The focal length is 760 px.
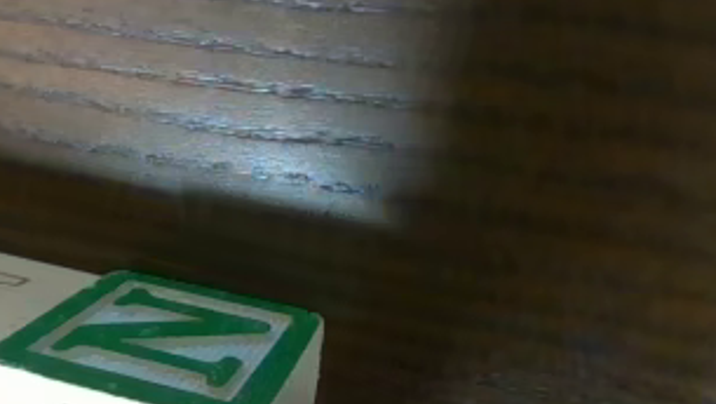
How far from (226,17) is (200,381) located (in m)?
0.042

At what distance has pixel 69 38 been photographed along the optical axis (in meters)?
0.095

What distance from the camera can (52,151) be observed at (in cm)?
9.9

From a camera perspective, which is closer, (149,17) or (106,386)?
(106,386)

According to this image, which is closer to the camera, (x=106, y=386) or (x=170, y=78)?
(x=106, y=386)

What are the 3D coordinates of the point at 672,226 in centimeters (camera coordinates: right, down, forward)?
(3.4, 0.3, 8.5)

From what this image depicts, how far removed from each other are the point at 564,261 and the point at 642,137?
1.6 centimetres

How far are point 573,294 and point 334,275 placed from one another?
28mm

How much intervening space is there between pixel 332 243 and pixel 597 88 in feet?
0.114

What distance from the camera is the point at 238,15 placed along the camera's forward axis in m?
0.090

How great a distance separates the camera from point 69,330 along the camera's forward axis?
0.270 feet

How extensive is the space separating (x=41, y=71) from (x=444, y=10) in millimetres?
51

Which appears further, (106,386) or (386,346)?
(386,346)

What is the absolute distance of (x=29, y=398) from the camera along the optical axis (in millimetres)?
72

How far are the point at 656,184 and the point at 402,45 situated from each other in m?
0.032

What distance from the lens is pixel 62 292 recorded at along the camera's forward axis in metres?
0.092

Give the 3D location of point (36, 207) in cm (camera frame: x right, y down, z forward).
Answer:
(-4.4, 0.1, 10.1)

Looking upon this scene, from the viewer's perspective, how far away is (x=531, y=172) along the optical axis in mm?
87

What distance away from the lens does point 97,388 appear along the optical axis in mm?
71

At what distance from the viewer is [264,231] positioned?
9.5 cm

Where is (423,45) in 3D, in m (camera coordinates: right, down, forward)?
(0.007, -0.017, 0.086)
